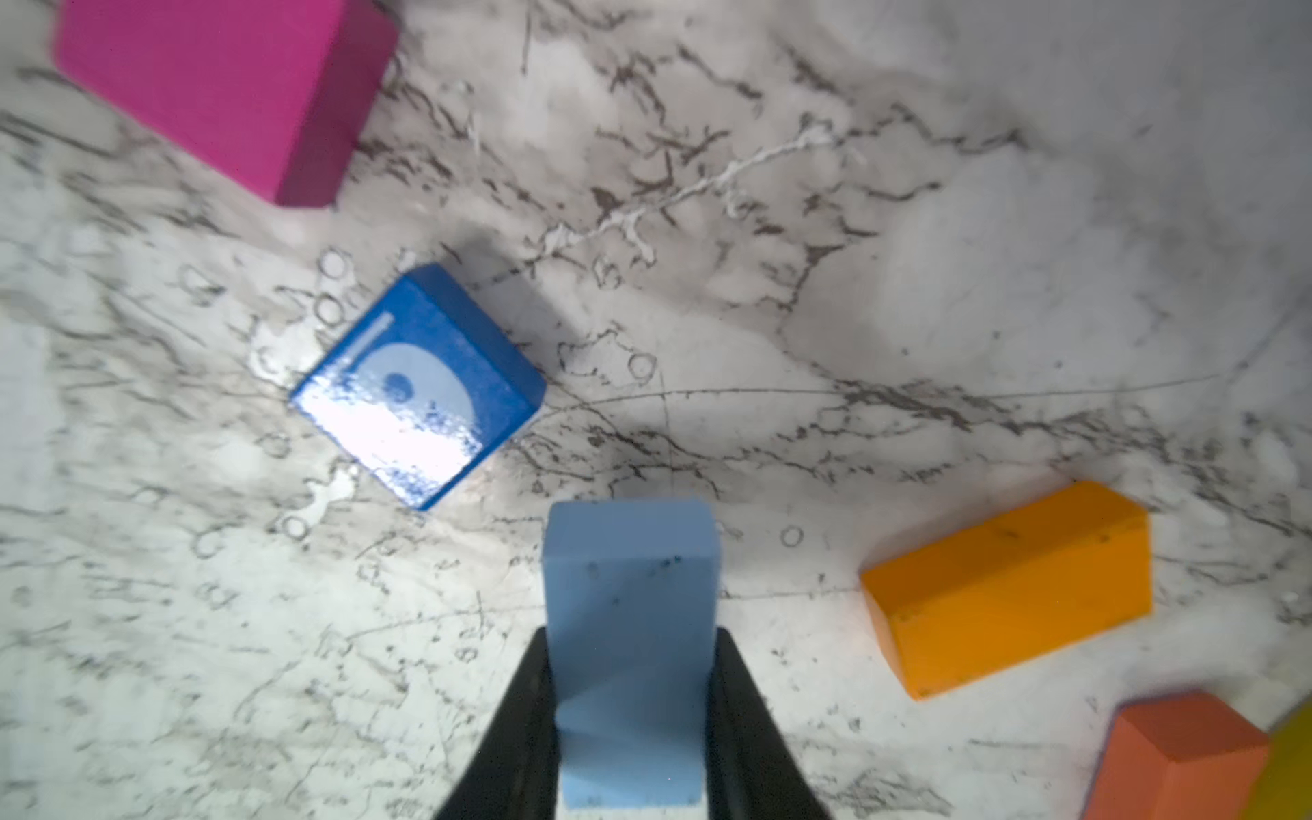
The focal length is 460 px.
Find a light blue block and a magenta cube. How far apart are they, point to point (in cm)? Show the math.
Light blue block: pixel (631, 556), depth ≈ 7.2 cm
Magenta cube: pixel (248, 78), depth ≈ 6.2 cm
Difference across the image ≈ 8.2 cm
Depth difference = 7.2 - 6.2 = 1.0 cm
Total distance = √(difference across the image² + depth difference²) = √(8.2² + 1.0²) = 8.3 cm
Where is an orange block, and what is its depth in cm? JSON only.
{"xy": [1036, 579], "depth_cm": 10.0}
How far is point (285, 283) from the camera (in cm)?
8.4
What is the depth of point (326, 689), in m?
0.115
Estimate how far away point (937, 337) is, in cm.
9.5
